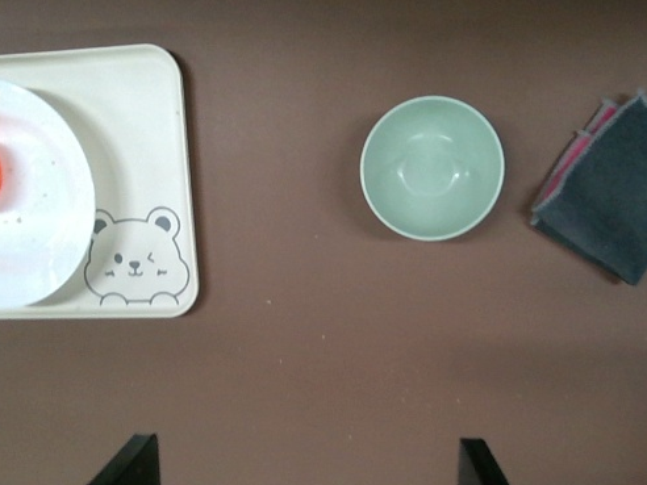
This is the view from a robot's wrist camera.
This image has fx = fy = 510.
How far off is point (x=261, y=9) from whoever took this picture?
roughly 49.0cm

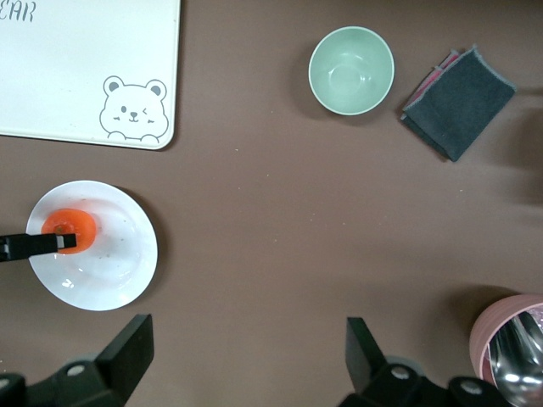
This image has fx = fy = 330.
How far off is point (x=299, y=39) from whoever took this picture?
roughly 50.9cm

